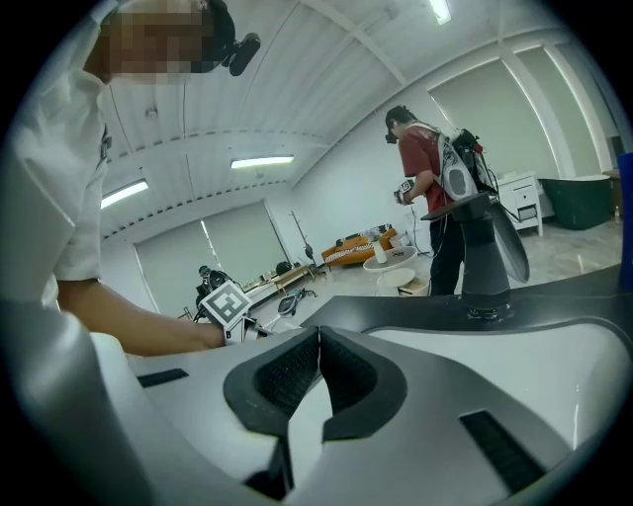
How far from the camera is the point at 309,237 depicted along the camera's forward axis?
476.6 centimetres

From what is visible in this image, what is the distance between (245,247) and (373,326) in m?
4.047

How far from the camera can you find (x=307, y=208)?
4466mm

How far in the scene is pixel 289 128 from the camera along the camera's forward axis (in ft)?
7.118

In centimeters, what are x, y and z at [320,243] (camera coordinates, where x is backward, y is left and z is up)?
(-467.2, -5.6, 29.5)

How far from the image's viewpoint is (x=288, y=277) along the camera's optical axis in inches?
135.35

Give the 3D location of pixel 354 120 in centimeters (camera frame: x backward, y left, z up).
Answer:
(-228.7, -68.9, 259.4)

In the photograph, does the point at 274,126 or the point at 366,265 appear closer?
the point at 366,265

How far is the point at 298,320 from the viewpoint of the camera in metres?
2.059

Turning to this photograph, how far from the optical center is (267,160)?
229.1 cm

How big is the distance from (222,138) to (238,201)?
2.069 metres

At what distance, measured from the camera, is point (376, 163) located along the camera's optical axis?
2.577m

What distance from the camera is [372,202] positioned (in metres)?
2.979

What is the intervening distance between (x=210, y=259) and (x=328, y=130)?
13.187 ft

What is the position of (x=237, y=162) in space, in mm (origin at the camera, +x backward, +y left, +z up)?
(-1953, 1274, 1419)

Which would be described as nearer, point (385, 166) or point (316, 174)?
point (385, 166)

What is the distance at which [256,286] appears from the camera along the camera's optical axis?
148.71 inches

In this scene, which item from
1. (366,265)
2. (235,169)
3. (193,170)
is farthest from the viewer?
(235,169)

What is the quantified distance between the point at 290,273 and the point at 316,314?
314.8 cm

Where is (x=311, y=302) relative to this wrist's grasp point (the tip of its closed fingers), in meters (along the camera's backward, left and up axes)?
(-2.377, 0.133, -0.809)

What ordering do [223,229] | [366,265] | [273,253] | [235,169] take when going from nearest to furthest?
[366,265] → [235,169] → [223,229] → [273,253]

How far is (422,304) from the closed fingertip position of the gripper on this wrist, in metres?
0.307

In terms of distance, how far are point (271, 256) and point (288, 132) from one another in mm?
3094

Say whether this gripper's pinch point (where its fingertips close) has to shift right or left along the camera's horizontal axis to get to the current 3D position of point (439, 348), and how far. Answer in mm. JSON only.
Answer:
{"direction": "right", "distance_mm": 206}

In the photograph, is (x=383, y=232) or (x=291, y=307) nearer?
(x=291, y=307)

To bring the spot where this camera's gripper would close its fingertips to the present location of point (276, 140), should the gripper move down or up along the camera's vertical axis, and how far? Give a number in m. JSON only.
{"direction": "up", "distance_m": 2.038}

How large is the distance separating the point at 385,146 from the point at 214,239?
4.331 metres
